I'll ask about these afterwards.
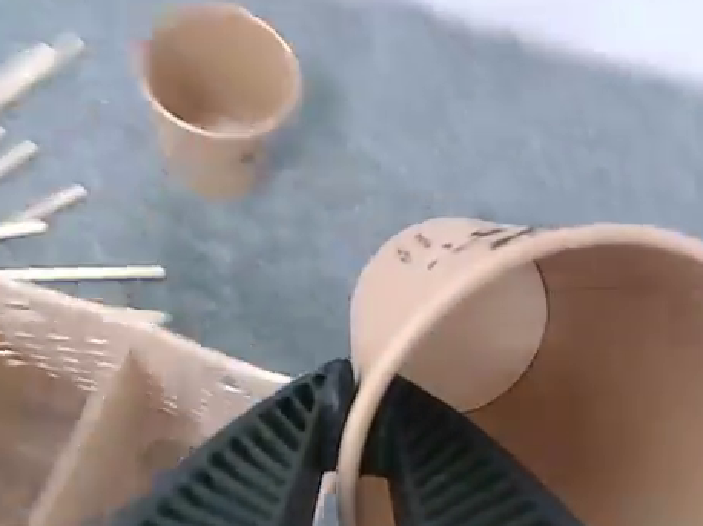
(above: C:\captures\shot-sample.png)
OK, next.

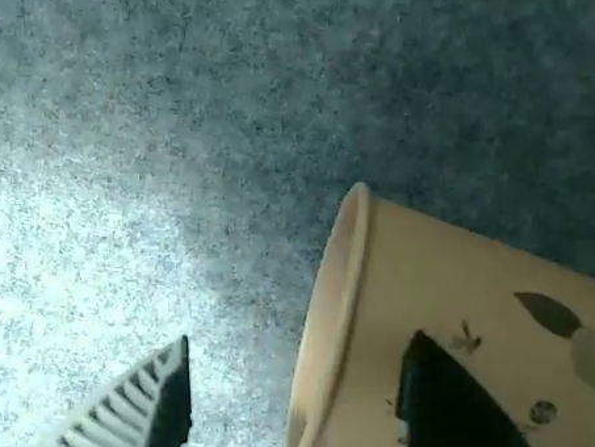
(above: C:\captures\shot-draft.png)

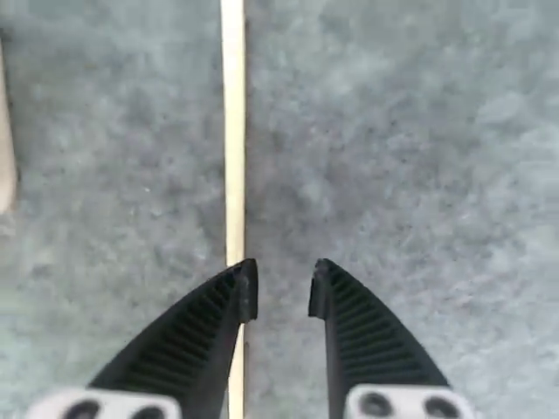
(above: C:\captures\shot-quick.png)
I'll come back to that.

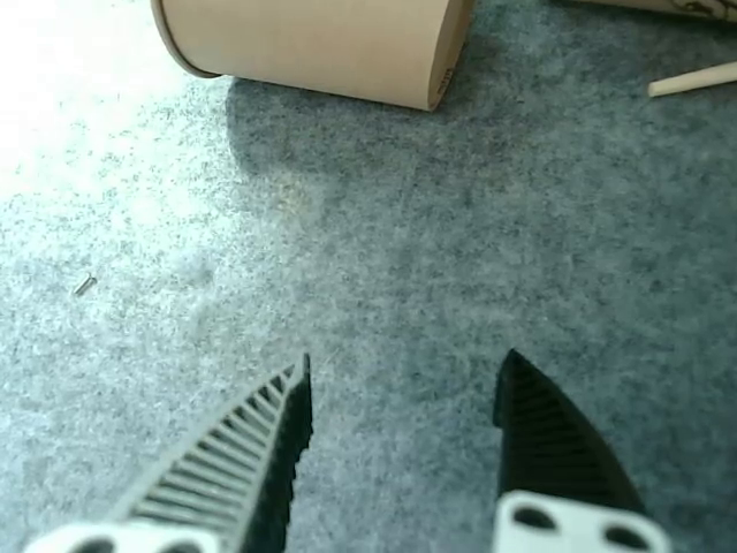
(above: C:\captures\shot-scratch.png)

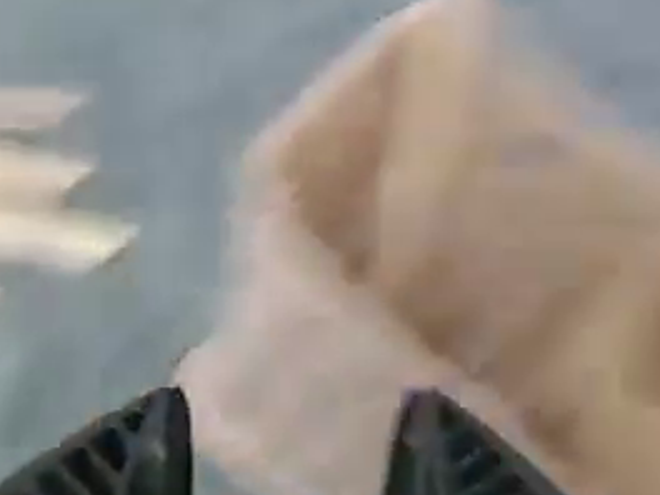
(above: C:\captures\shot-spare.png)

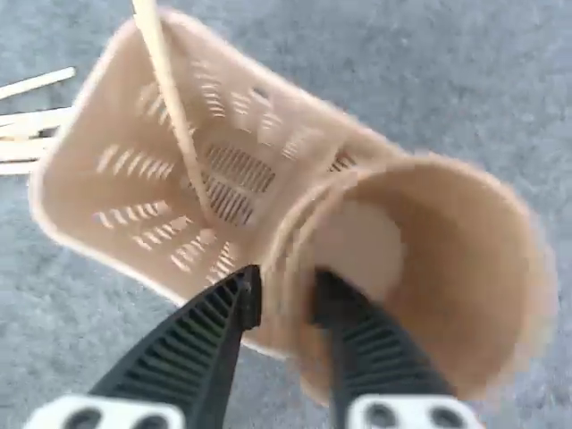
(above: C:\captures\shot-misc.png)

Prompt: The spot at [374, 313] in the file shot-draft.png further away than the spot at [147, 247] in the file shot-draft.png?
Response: No

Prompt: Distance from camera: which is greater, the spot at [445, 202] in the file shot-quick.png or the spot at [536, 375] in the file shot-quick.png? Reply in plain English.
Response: Measured from the camera, the farther of the spot at [445, 202] in the file shot-quick.png and the spot at [536, 375] in the file shot-quick.png is the spot at [536, 375] in the file shot-quick.png.

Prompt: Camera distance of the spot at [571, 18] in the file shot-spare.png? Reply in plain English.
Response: The z-distance from the camera to the spot at [571, 18] in the file shot-spare.png is 44.9 centimetres.

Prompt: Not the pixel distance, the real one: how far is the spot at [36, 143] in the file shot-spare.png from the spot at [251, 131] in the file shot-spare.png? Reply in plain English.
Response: The spot at [36, 143] in the file shot-spare.png and the spot at [251, 131] in the file shot-spare.png are 7.5 centimetres apart.

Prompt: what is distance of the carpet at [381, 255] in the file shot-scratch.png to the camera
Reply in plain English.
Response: The distance between the camera and the carpet at [381, 255] in the file shot-scratch.png comes out to 15.7 centimetres.

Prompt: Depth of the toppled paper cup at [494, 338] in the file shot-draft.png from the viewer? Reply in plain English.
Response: Seen from the camera, the toppled paper cup at [494, 338] in the file shot-draft.png lies at a depth of 14.2 centimetres.

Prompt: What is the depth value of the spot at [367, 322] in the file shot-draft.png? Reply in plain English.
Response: The distance between the camera and the spot at [367, 322] in the file shot-draft.png comes out to 13.7 centimetres.

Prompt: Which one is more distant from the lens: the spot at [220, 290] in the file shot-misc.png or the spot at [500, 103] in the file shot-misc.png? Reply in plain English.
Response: Ranking the spot at [220, 290] in the file shot-misc.png and the spot at [500, 103] in the file shot-misc.png by depth, the farther comes out as the spot at [500, 103] in the file shot-misc.png.

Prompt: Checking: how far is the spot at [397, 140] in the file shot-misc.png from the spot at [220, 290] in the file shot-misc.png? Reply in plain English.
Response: The vector from the spot at [397, 140] in the file shot-misc.png to the spot at [220, 290] in the file shot-misc.png has a length of 20.7 centimetres.

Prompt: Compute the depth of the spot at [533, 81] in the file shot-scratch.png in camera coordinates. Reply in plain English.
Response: The z-distance from the camera to the spot at [533, 81] in the file shot-scratch.png is 15.9 centimetres.

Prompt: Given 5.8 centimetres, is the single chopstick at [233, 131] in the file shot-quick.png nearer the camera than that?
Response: No

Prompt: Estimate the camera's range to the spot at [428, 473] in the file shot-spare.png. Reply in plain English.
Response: The spot at [428, 473] in the file shot-spare.png is at a depth of 11.7 centimetres.

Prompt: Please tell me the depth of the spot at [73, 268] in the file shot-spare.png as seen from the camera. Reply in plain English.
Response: The spot at [73, 268] in the file shot-spare.png appears at a camera distance of 36.2 centimetres.

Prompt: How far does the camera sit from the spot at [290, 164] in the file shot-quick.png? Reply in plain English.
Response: The range from the camera to the spot at [290, 164] in the file shot-quick.png is 12.4 centimetres.

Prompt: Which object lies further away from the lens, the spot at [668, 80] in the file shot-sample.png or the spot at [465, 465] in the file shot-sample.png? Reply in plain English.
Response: Comparing how far the spot at [668, 80] in the file shot-sample.png and the spot at [465, 465] in the file shot-sample.png are from the camera, the farther is the spot at [668, 80] in the file shot-sample.png.

